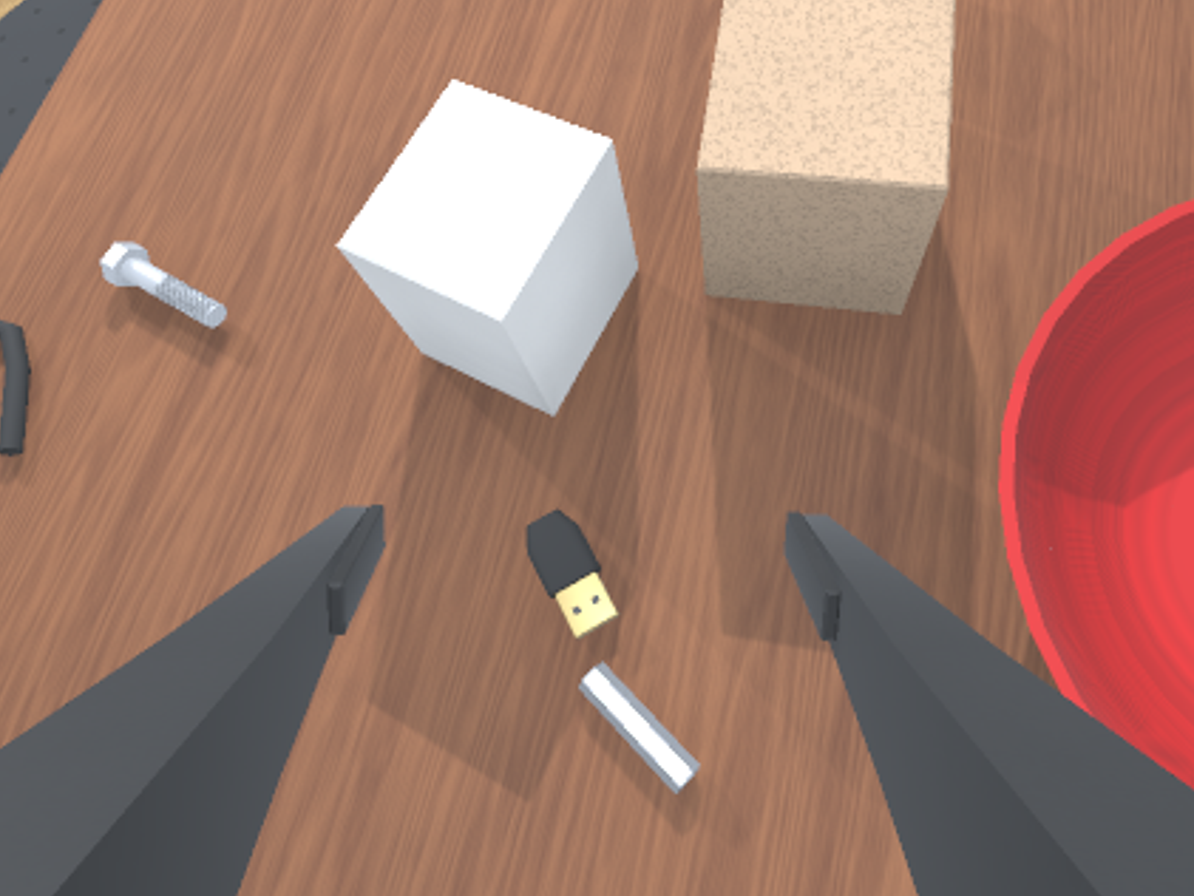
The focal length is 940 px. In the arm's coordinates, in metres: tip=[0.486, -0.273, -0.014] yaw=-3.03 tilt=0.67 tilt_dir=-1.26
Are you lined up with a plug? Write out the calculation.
Plug: at (571, 571)
Spot straight below the gripper: (633, 597)
Offset right in the picture: about -0.014 m
Offset up in the picture: about 0.006 m
Picture right, in the arm's axes = (cos(yaw), sin(yaw)) = (cos(-3.03), sin(-3.03)) = (-0.994, -0.111)
Picture up, in the arm's axes = (-sin(yaw), cos(yaw)) = (0.111, -0.994)
Move = offset right * picture right + offset up * picture up = -0.014 * (-0.994, -0.111) + 0.006 * (0.111, -0.994) = (0.015, -0.004) m
Goal = tip + move = (0.486, -0.273) + (0.015, -0.004) = (0.501, -0.277) m
Distance to move = sqrt(0.015^2 + (-0.004)^2) = 0.016 m
Lined up (within 0.02 m)? 0.016 < 0.02, so yes
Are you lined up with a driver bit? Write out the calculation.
Driver bit: at (639, 727)
Spot straight below the gripper: (633, 597)
Offset right in the picture: about 0.003 m
Offset up in the picture: about -0.030 m
Picture right, in the arm's axes = (cos(yaw), sin(yaw)) = (cos(-3.03), sin(-3.03)) = (-0.994, -0.111)
Picture up, in the arm's axes = (-sin(yaw), cos(yaw)) = (0.111, -0.994)
Move = offset right * picture right + offset up * picture up = 0.003 * (-0.994, -0.111) + (-0.030) * (0.111, -0.994) = (-0.006, 0.029) m
Goal = tip + move = (0.486, -0.273) + (-0.006, 0.029) = (0.480, -0.244) m
Distance to move = sqrt((-0.006)^2 + 0.029^2) = 0.030 m
Lined up (within 0.02 m)? 0.030 >= 0.02, so no
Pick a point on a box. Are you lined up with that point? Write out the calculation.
Box: at (826, 120)
Spot straight below the gripper: (633, 597)
Offset right in the picture: about 0.051 m
Offset up in the picture: about 0.097 m
Picture right, in the arm's axes = (cos(yaw), sin(yaw)) = (cos(-3.03), sin(-3.03)) = (-0.994, -0.111)
Picture up, in the arm's axes = (-sin(yaw), cos(yaw)) = (0.111, -0.994)
Move = offset right * picture right + offset up * picture up = 0.051 * (-0.994, -0.111) + 0.097 * (0.111, -0.994) = (-0.040, -0.102) m
Goal = tip + move = (0.486, -0.273) + (-0.040, -0.102) = (0.446, -0.375) m
Distance to move = sqrt((-0.040)^2 + (-0.102)^2) = 0.110 m
Lined up (within 0.02 m)? 0.110 >= 0.02, so no
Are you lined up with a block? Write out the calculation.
Block: at (500, 242)
Spot straight below the gripper: (633, 597)
Offset right in the picture: about -0.023 m
Offset up in the picture: about 0.069 m
Picture right, in the arm's axes = (cos(yaw), sin(yaw)) = (cos(-3.03), sin(-3.03)) = (-0.994, -0.111)
Picture up, in the arm's axes = (-sin(yaw), cos(yaw)) = (0.111, -0.994)
Move = offset right * picture right + offset up * picture up = -0.023 * (-0.994, -0.111) + 0.069 * (0.111, -0.994) = (0.031, -0.066) m
Goal = tip + move = (0.486, -0.273) + (0.031, -0.066) = (0.517, -0.339) m
Distance to move = sqrt(0.031^2 + (-0.066)^2) = 0.073 m
Lined up (within 0.02 m)? 0.073 >= 0.02, so no
